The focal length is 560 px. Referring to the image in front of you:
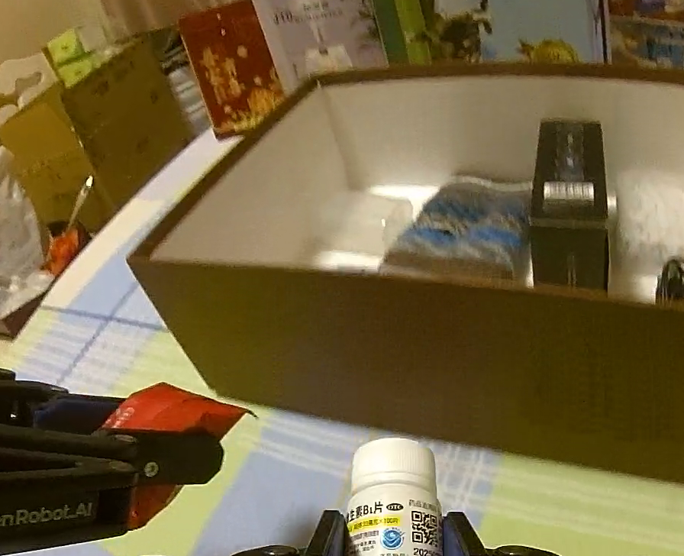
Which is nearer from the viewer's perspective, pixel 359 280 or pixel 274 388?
pixel 359 280

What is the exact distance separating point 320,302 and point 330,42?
409mm

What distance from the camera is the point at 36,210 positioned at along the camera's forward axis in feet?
4.142

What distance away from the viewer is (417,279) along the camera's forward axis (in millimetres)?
223

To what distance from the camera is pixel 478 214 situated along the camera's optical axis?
40.4 cm

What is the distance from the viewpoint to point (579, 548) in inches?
9.06

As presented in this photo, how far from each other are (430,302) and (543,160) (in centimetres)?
16.7

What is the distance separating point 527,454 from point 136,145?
4.185 ft

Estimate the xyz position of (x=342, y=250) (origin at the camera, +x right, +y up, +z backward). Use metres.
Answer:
(0.000, 0.022, -0.453)

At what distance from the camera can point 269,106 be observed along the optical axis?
674 millimetres

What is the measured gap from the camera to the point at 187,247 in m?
0.346

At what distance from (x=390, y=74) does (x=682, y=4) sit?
291 millimetres

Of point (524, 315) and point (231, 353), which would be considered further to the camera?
point (231, 353)

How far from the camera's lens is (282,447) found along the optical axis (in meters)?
0.327

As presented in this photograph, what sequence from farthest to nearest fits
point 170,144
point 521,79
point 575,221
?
point 170,144
point 521,79
point 575,221

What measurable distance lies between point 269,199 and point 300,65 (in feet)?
0.850

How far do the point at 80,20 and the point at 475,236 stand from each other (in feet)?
6.405

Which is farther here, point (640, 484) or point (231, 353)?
point (231, 353)

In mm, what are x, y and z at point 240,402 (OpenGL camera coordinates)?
(-68, -81, -366)

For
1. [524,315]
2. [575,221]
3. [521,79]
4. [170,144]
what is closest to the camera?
[524,315]

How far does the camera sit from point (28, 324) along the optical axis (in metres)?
0.532

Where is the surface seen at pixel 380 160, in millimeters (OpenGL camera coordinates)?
(32, 105, -494)

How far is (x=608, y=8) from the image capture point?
0.465 meters
